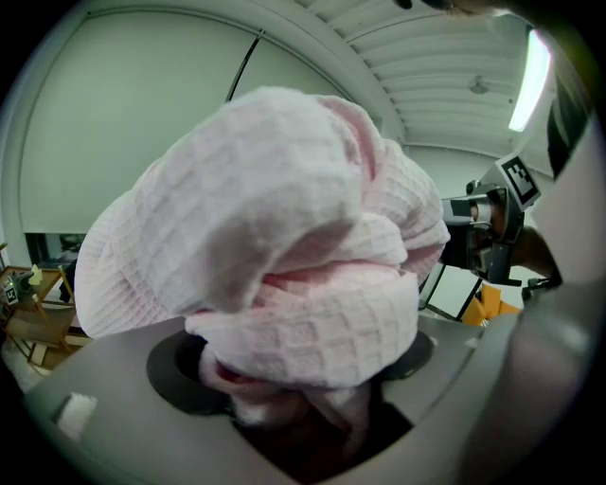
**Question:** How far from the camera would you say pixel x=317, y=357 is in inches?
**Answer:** Approx. 1.7 in.

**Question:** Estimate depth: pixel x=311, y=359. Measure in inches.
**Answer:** Approx. 1.7 in.

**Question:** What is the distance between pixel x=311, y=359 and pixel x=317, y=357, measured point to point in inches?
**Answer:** Approx. 0.1 in.

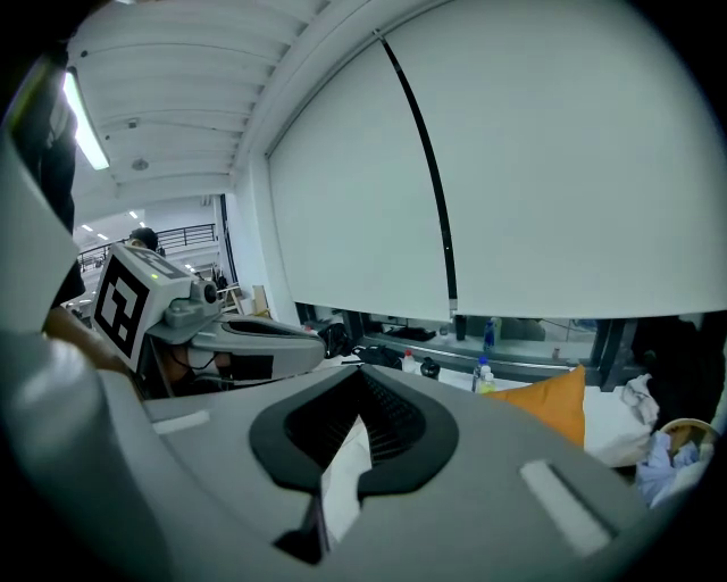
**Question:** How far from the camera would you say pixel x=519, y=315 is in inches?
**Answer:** Approx. 21.3 in.

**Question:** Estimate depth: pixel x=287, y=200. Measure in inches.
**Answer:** Approx. 59.3 in.

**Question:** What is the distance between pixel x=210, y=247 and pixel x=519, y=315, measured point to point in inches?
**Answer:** Approx. 289.4 in.

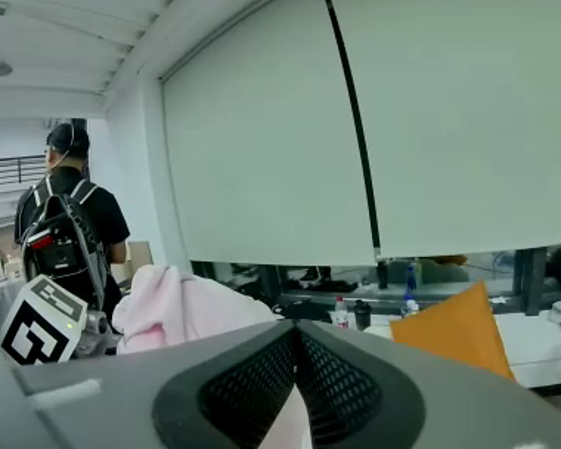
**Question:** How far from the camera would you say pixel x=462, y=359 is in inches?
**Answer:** Approx. 20.1 in.

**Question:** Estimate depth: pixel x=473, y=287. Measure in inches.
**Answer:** Approx. 23.3 in.

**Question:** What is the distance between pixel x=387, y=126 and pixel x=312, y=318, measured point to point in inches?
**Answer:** Approx. 46.2 in.

